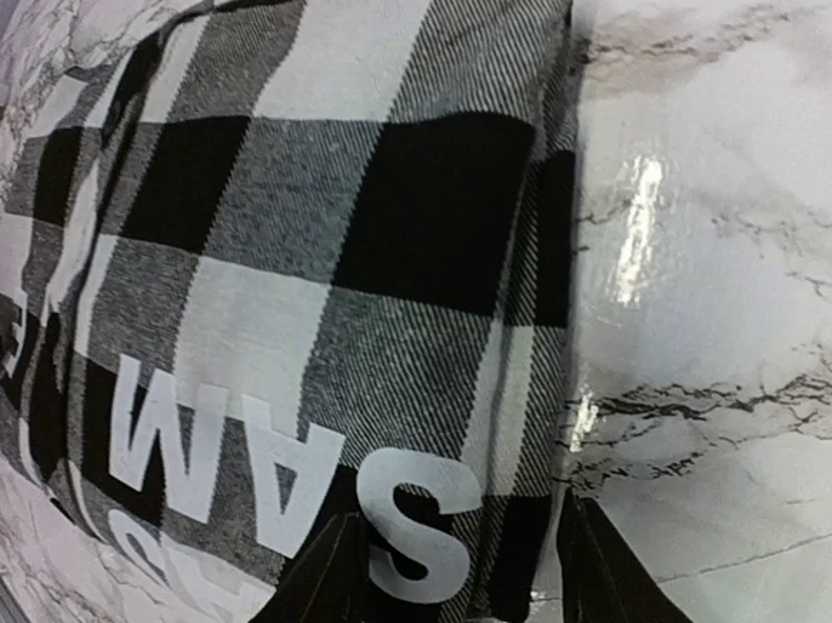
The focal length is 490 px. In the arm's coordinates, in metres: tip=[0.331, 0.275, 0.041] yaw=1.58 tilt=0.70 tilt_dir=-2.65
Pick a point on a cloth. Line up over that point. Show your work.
Cloth: at (288, 222)
Going straight down, the gripper lands at: (451, 536)
Gap right in the image ≈ -0.032 m
Gap up in the image ≈ 0.067 m
Image right, in the arm's axes = (cos(yaw), sin(yaw)) = (cos(1.58), sin(1.58)) = (-0.009, 1.000)
Image up, in the arm's axes = (-sin(yaw), cos(yaw)) = (-1.000, -0.009)
Move = gap right × image right + gap up × image up = -0.032 × (-0.009, 1.000) + 0.067 × (-1.000, -0.009) = (-0.067, -0.033) m
Target = tip + move = (0.331, 0.275) + (-0.067, -0.033) = (0.264, 0.242) m
Length of the move = √((-0.067)² + (-0.033)²) = 0.075 m
Already lined up (within 0.02 m)? 0.075 ≥ 0.02, so no
